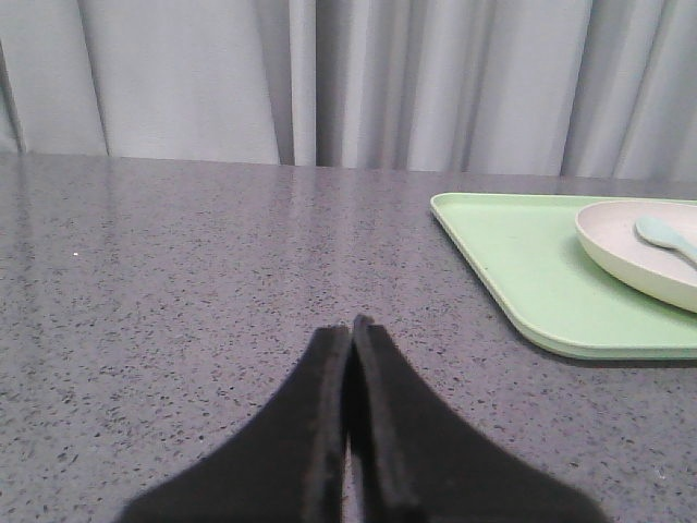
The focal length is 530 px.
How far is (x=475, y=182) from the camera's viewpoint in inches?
24.29

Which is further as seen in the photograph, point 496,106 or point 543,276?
point 496,106

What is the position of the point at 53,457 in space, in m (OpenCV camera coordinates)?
(-0.112, 0.083, 0.204)

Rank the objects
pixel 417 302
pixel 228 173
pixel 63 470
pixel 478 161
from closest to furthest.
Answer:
pixel 63 470 < pixel 417 302 < pixel 228 173 < pixel 478 161

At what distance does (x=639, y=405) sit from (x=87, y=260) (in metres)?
0.34

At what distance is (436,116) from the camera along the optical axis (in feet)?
2.10

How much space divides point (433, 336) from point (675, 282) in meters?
0.15

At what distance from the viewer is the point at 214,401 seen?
238 mm

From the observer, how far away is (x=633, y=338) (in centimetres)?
30.6

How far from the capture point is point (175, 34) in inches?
22.72

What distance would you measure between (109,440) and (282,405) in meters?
0.16

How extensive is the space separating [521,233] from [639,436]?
240 mm

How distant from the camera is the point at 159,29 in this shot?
0.57m

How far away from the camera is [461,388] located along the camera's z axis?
257mm

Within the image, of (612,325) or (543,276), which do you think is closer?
(612,325)

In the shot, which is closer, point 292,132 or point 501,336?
point 501,336

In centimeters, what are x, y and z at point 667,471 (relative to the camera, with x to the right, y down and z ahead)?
(12.7, 9.4, 21.5)

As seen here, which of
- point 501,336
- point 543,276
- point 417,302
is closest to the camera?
point 501,336

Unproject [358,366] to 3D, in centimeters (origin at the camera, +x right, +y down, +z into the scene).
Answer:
(0.2, 2.5, 10.4)

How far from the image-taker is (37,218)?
16.93 inches

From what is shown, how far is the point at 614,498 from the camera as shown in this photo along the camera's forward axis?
0.661ft

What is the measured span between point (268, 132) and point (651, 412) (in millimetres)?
487

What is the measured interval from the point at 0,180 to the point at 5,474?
1.325 ft
